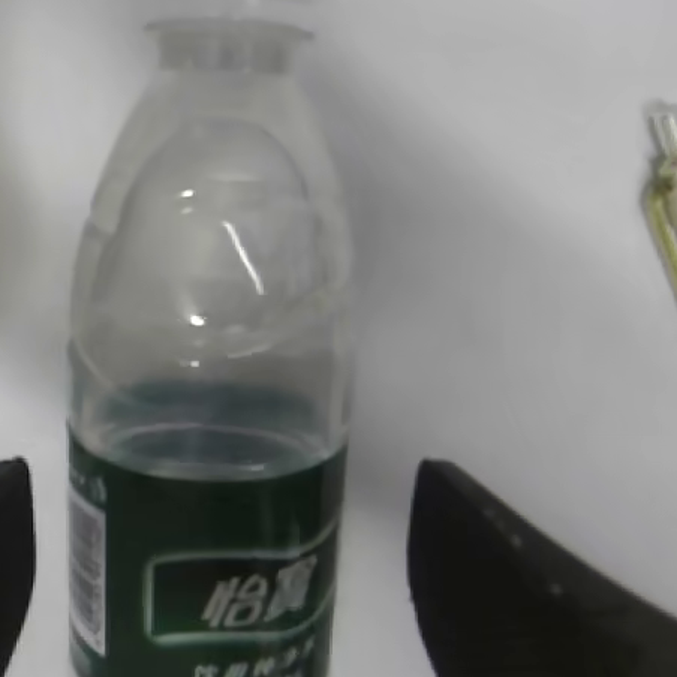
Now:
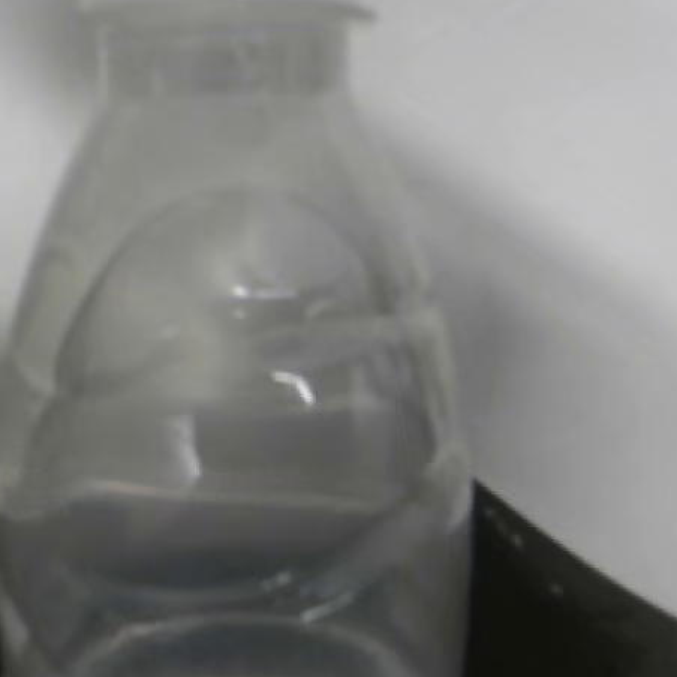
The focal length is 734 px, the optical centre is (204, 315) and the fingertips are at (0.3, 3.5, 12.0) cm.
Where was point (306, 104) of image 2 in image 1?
[270, 81]
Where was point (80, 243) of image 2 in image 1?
[135, 148]
